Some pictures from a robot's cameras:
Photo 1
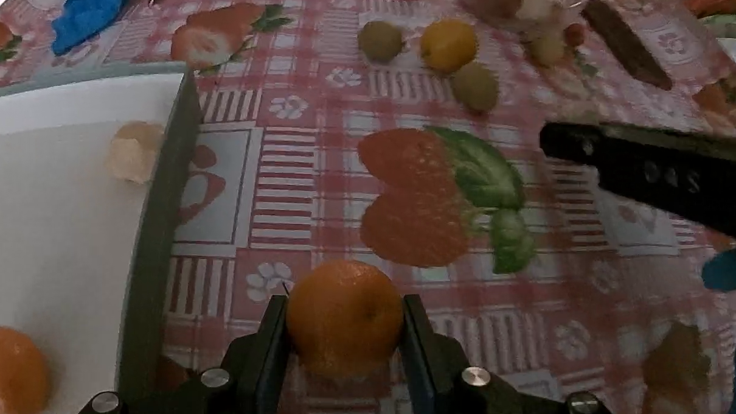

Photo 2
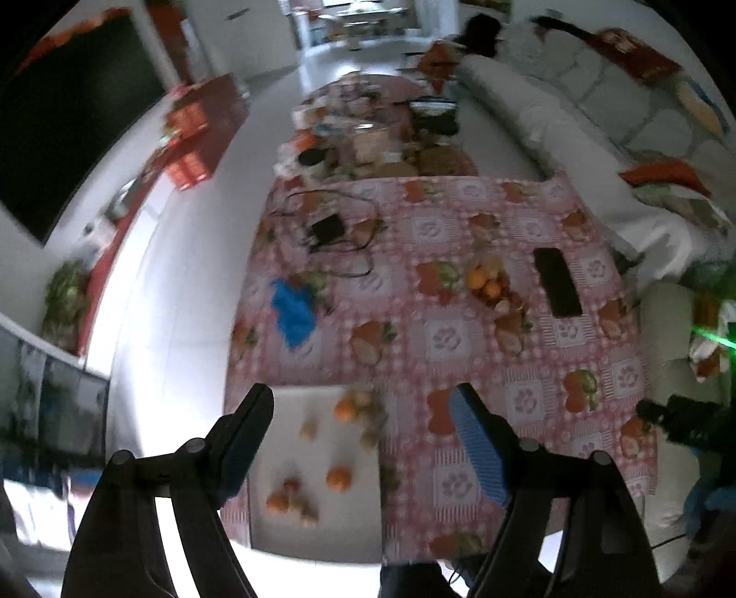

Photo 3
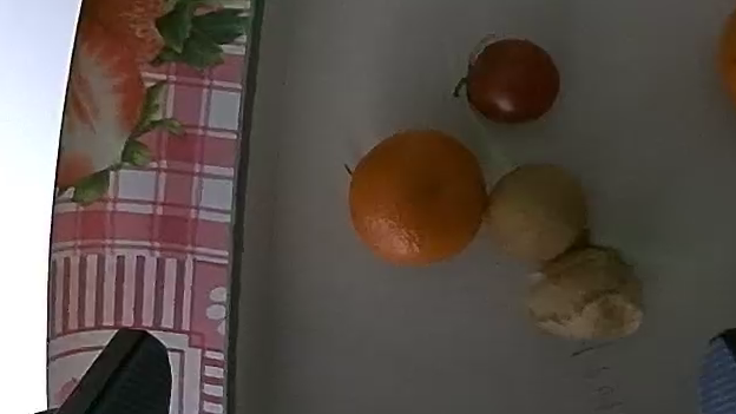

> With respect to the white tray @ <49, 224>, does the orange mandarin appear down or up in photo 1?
down
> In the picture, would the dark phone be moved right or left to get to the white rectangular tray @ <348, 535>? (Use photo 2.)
left
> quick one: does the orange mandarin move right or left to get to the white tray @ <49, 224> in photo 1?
left
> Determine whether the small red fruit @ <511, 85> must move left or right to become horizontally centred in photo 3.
left
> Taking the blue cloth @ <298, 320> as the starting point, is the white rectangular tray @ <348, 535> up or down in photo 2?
down
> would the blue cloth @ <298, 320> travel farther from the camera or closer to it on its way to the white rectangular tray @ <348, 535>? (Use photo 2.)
closer
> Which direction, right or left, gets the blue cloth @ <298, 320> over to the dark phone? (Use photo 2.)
right
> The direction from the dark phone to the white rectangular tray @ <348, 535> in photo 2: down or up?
down
